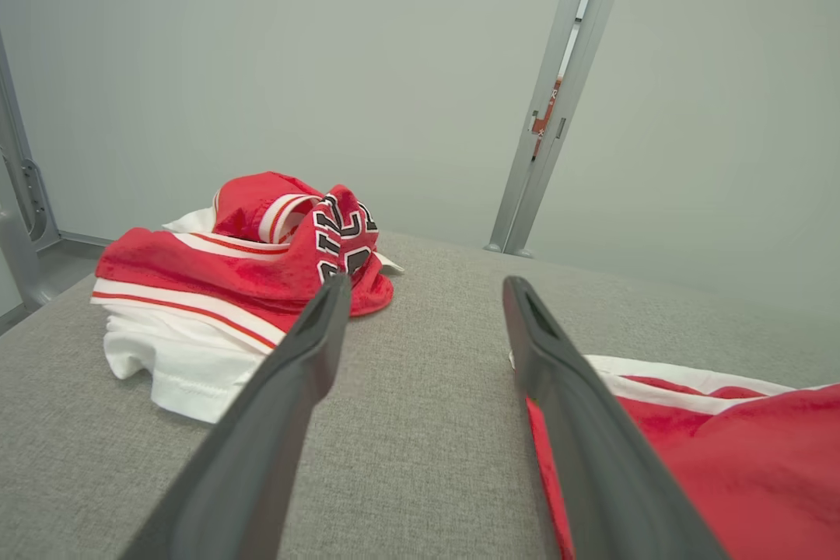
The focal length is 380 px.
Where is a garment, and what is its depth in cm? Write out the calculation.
Pixel: (205, 288)
Endpoints: (111, 367), (357, 200)
Size in pixels = √((357 − 111)² + (367 − 200)²) = 297 px
Real size ≈ 18.8 cm
Distance = focal length × real size / size in pixels = 380 × 18.8 / 297 = 24.1 cm
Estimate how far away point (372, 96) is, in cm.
65.9
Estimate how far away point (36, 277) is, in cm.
62.4
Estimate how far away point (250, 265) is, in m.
0.247
